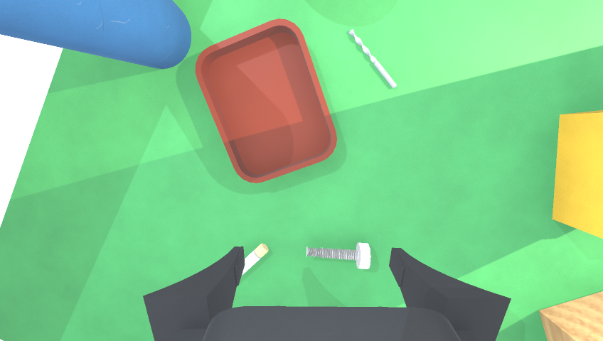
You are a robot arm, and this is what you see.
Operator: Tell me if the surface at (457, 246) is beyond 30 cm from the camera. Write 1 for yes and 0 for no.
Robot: 0
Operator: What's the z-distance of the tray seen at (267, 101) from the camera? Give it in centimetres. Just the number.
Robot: 18.2
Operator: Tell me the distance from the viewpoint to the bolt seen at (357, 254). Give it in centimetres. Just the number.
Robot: 19.0
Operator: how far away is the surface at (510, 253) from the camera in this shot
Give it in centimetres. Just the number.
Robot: 19.8
